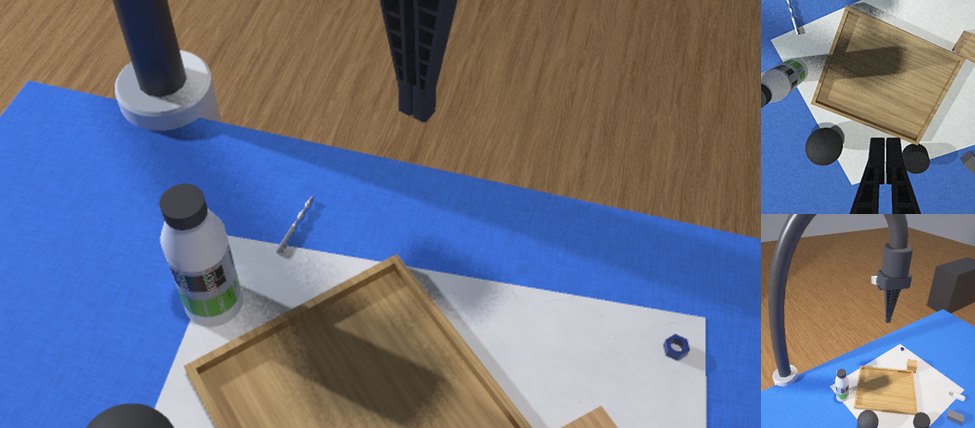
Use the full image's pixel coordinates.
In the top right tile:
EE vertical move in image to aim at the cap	down
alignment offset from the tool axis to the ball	left 104 mm; down 158 mm
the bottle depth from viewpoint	291 mm
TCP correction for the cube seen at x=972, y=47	right 134 mm; up 6 mm
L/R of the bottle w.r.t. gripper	left
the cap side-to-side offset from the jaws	right 57 mm
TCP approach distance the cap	242 mm
